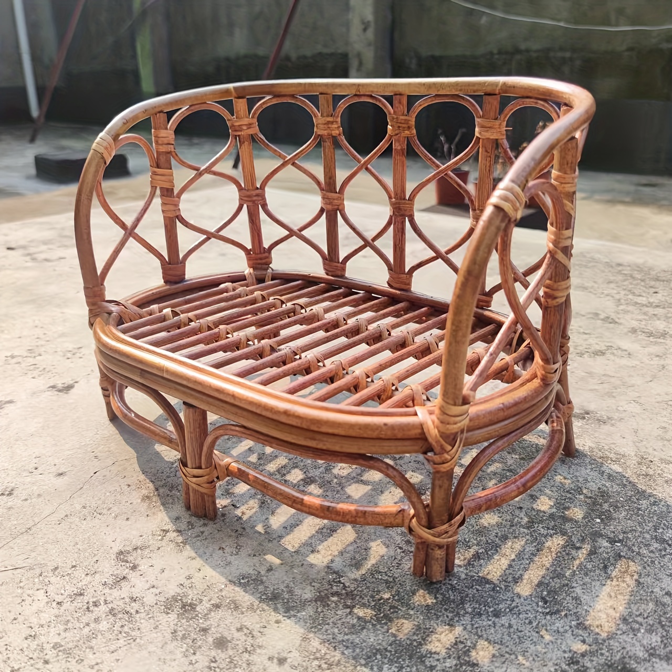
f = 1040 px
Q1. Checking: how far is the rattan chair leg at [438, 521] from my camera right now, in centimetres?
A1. 65 cm.

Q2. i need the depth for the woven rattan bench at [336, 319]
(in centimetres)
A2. 82 cm.

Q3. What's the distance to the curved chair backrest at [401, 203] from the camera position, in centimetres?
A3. 86 cm.

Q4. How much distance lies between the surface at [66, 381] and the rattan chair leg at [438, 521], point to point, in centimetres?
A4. 43 cm.

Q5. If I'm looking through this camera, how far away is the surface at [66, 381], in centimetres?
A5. 94 cm.

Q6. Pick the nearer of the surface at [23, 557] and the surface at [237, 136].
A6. The surface at [23, 557].

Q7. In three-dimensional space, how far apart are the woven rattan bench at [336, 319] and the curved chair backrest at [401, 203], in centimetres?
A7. 12 cm.

